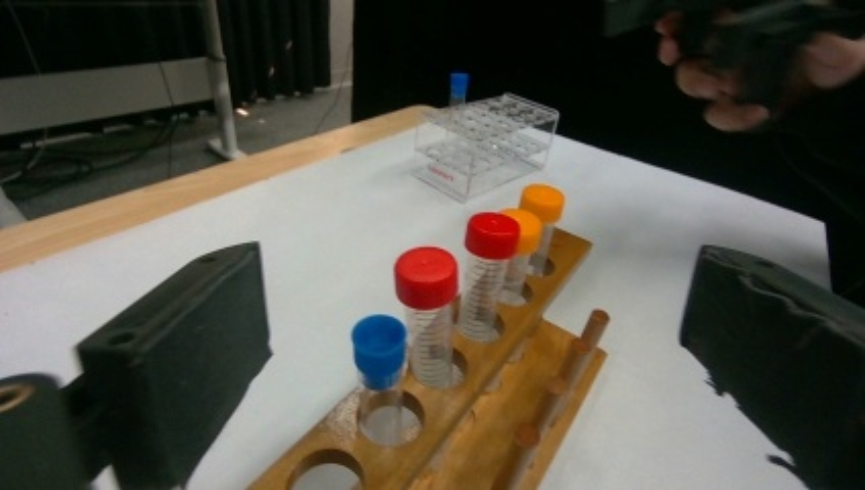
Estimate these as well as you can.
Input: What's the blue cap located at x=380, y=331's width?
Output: 0.6 inches
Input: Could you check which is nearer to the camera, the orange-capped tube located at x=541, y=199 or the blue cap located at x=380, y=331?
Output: the blue cap
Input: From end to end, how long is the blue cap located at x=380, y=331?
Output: 0.9 inches
